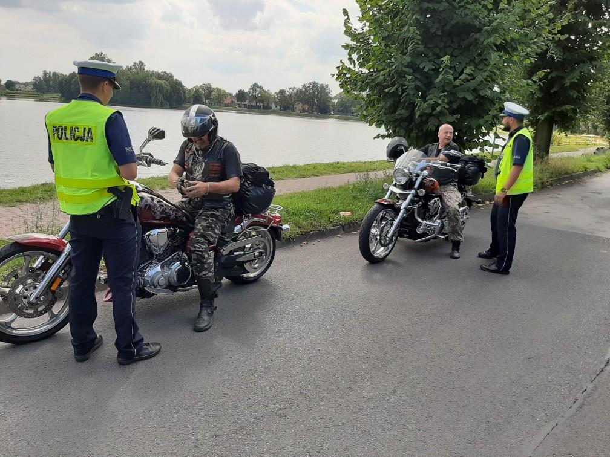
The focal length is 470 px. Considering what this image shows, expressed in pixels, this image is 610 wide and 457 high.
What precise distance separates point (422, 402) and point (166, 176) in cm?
1014

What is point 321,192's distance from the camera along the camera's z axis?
9.80 meters

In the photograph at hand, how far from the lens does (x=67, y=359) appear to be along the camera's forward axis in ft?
11.2

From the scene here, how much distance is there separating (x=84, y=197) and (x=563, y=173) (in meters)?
16.2

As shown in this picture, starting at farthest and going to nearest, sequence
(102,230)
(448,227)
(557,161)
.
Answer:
(557,161), (448,227), (102,230)

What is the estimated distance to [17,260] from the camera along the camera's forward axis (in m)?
3.65

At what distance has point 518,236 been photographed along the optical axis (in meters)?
7.84

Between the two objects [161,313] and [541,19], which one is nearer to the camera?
[161,313]

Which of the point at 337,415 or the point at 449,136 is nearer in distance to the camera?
the point at 337,415

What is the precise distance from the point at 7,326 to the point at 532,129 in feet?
58.6

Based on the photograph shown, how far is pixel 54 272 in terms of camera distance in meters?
3.60

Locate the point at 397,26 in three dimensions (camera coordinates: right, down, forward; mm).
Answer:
(1918, -4206, 9711)

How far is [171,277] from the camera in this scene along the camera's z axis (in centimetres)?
407

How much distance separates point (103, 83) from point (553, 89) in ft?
51.2

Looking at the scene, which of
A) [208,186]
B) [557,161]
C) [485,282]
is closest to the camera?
[208,186]

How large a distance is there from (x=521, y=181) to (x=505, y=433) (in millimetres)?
3774

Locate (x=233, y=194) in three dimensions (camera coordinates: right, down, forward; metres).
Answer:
(-0.69, -0.33, 4.52)

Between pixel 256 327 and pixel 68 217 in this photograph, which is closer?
pixel 256 327

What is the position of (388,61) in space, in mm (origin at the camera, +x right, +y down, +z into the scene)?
(1746, -3472, 9734)

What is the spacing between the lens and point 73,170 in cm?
303

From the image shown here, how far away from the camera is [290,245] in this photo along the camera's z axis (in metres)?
6.67

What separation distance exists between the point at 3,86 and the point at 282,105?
3722cm

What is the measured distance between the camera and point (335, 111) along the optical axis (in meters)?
60.2
